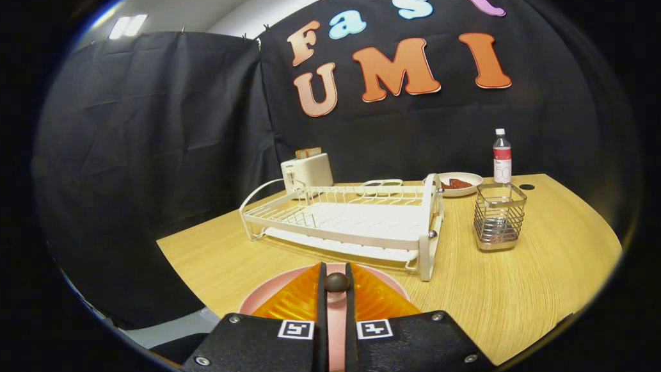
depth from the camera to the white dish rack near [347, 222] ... 462 mm.
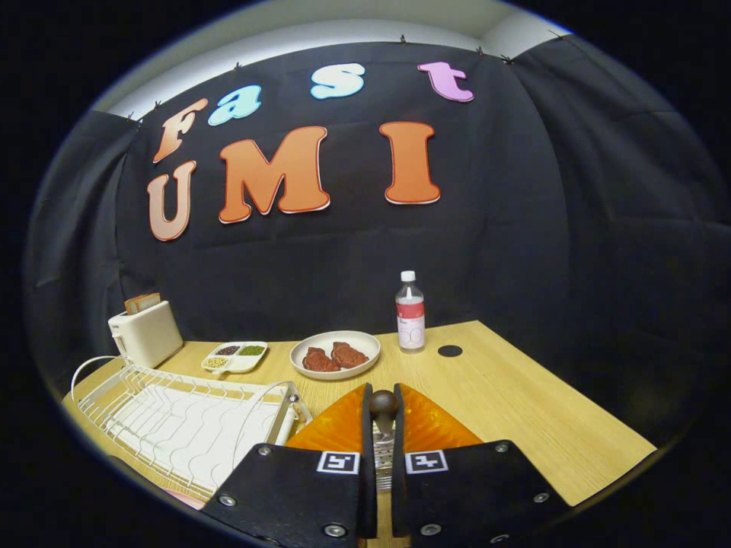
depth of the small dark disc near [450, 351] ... 460 mm.
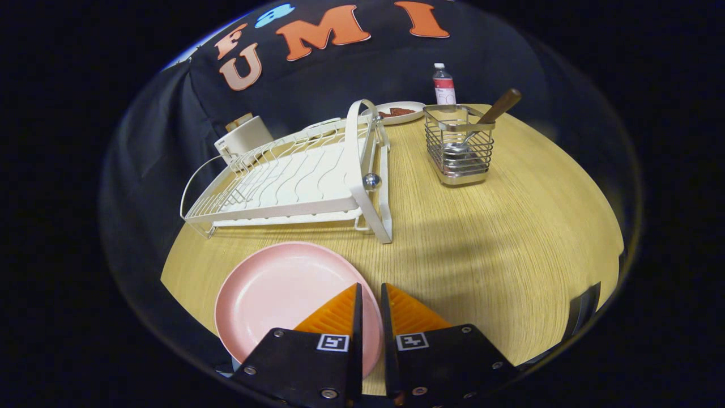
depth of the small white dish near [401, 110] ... 461 mm.
